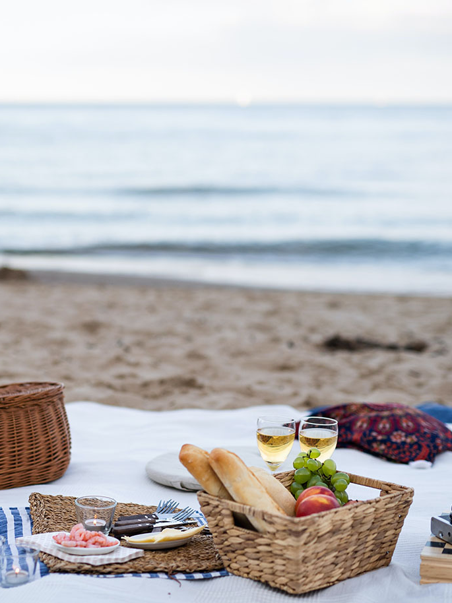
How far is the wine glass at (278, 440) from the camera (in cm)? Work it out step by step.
Opposite edges: (273, 416), (273, 471)
True span ≈ 20.3 cm
Apparent span = 471 - 416 = 55 px
Focal length ≈ 730 px
Distance = focal length × true span / apparent span = 730 × 20.3 / 55 = 269.4 cm
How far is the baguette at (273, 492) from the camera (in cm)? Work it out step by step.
Opposite edges: (250, 466), (294, 514)
True span ≈ 21.9 cm
Apparent span = √((294 - 250)² + (514 - 466)²) = 65 px
Distance = focal length × true span / apparent span = 730 × 21.9 / 65 = 246.0 cm
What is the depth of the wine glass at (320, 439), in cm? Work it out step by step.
Opposite edges: (322, 417), (322, 462)
True span ≈ 16.4 cm
Apparent span = 462 - 417 = 45 px
Distance = focal length × true span / apparent span = 730 × 16.4 / 45 = 266.0 cm
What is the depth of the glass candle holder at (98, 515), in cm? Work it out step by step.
Opposite edges: (74, 505), (116, 505)
True span ≈ 15.1 cm
Apparent span = 116 - 74 = 42 px
Distance = focal length × true span / apparent span = 730 × 15.1 / 42 = 262.5 cm
